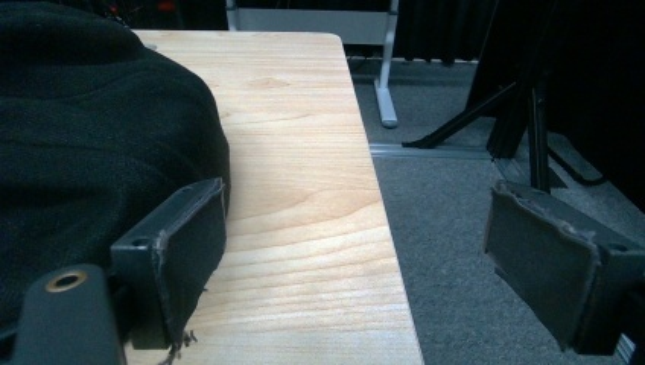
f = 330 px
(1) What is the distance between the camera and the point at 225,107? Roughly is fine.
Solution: 28cm.
